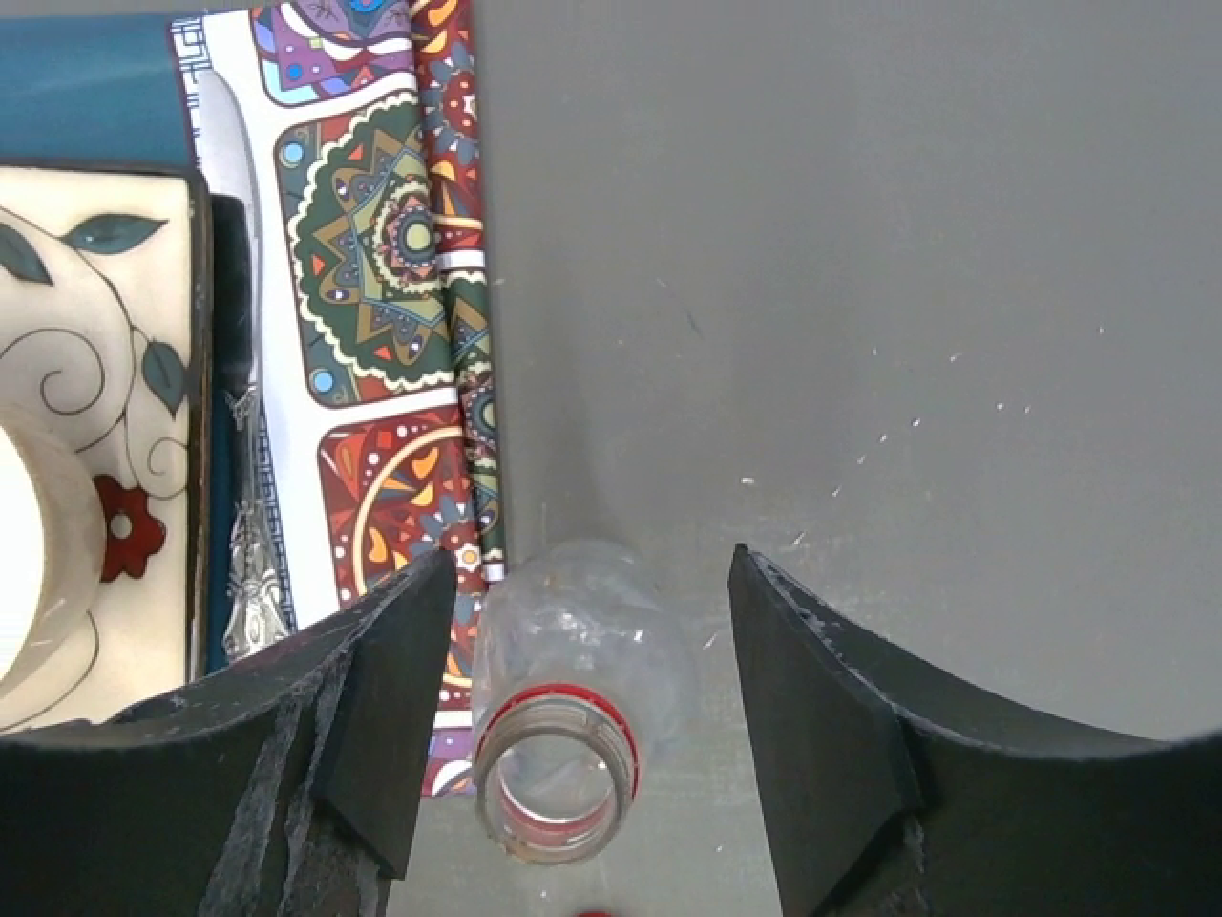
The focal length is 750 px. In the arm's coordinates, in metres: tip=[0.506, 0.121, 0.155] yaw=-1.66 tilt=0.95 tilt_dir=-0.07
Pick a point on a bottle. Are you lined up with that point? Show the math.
Bottle: at (583, 686)
Spot straight below the gripper: (603, 545)
Error right in the picture ≈ -0.001 m
Error up in the picture ≈ -0.022 m
Picture right, in the arm's axes = (cos(yaw), sin(yaw)) = (cos(-1.66), sin(-1.66)) = (-0.089, -0.996)
Picture up, in the arm's axes = (-sin(yaw), cos(yaw)) = (0.996, -0.089)
Move = error right × picture right + error up × picture up = -0.001 × (-0.089, -0.996) + (-0.022) × (0.996, -0.089) = (-0.022, 0.003) m
New position = tip + move = (0.506, 0.121) + (-0.022, 0.003) = (0.484, 0.124) m
Distance to move = √((-0.022)² + 0.003²) = 0.022 m
Lined up (within 0.02 m)? 0.022 ≥ 0.02, so no
